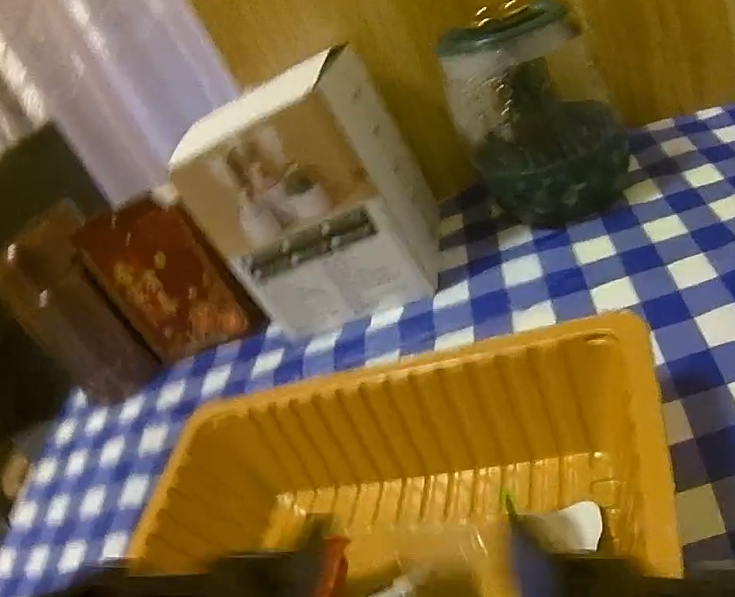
| depth margin the surface at x=456, y=192 over the surface at x=362, y=520 | 24.4 cm |
| depth at the surface at x=652, y=287 | 34.6 cm |
| closer one (the surface at x=215, y=35, the surface at x=309, y=451) | the surface at x=309, y=451 |
